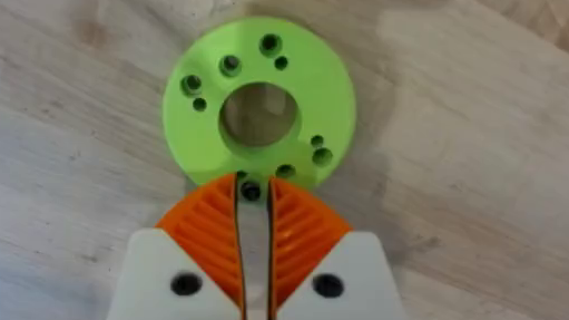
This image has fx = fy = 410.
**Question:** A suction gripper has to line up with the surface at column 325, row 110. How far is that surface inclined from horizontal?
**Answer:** about 3°

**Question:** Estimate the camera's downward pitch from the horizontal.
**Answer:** about 66°

